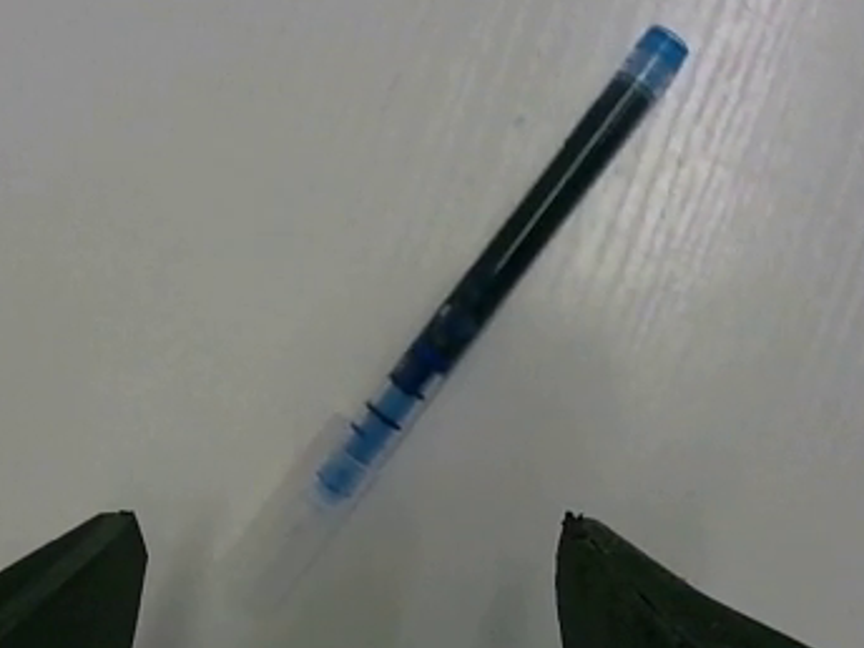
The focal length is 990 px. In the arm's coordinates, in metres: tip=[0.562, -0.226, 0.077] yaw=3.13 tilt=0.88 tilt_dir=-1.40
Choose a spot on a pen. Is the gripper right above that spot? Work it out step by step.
Pen: at (516, 257)
Going straight down, the gripper lands at: (408, 508)
Offset right in the picture ≈ 0.023 m
Offset up in the picture ≈ 0.051 m
Picture right, in the arm's axes = (cos(yaw), sin(yaw)) = (cos(3.13), sin(3.13)) = (-1.000, 0.012)
Picture up, in the arm's axes = (-sin(yaw), cos(yaw)) = (-0.012, -1.000)
Move = offset right × picture right + offset up × picture up = 0.023 × (-1.000, 0.012) + 0.051 × (-0.012, -1.000) = (-0.024, -0.051) m
New position = tip + move = (0.562, -0.226) + (-0.024, -0.051) = (0.538, -0.277) m
Length of the move = √((-0.024)² + (-0.051)²) = 0.056 m
Lined up (within 0.02 m)? 0.056 ≥ 0.02, so no
